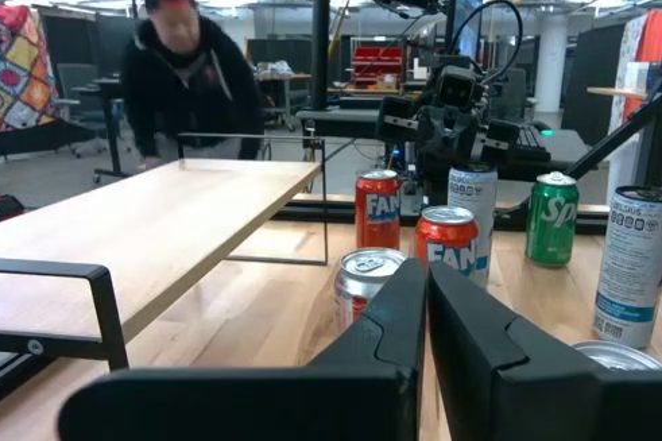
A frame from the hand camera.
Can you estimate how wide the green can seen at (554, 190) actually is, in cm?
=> About 6.2 cm across.
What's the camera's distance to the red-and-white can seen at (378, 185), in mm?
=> It's about 597 mm away.
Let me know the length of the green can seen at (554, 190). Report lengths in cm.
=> It comes to about 12.9 cm.
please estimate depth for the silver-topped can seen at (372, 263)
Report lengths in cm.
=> Around 33.7 cm.
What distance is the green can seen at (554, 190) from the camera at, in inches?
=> Roughly 22.8 in from the viewpoint.
